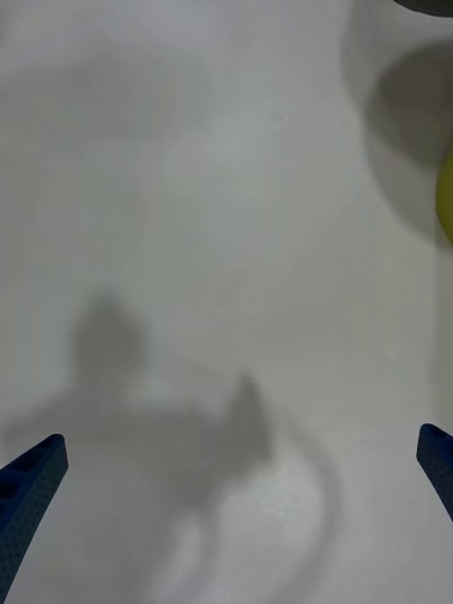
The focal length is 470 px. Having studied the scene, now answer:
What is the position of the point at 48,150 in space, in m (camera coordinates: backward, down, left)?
(-0.389, -0.124, 0.145)

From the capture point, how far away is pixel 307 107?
0.408 meters

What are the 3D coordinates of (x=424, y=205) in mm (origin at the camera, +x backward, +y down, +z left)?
(-388, -80, -165)

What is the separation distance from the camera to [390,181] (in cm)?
39.2

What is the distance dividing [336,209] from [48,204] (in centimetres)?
23.0

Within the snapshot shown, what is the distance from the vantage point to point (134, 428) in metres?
0.333

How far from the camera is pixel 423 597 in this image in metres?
0.313

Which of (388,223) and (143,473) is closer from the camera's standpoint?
(143,473)

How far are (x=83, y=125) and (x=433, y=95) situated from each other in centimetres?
30.6

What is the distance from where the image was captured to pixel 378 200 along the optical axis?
1.272 ft

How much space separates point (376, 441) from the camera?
0.338 metres

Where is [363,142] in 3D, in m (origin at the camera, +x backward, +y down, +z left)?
(-0.401, -0.137, -0.117)

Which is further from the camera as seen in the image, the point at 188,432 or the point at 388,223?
the point at 388,223

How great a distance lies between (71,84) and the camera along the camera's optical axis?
405 millimetres

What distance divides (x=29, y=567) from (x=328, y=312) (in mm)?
273

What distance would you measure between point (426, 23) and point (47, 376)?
45.5 cm

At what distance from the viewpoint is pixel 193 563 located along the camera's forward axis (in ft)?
1.023

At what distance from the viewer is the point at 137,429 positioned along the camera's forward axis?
33.3 centimetres

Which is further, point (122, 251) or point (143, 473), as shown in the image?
point (122, 251)

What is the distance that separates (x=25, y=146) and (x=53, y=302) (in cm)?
13.6

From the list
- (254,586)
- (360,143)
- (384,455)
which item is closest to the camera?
(254,586)

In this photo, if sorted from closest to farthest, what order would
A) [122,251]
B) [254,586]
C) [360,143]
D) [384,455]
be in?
[254,586], [384,455], [122,251], [360,143]

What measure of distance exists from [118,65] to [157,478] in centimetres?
34.3
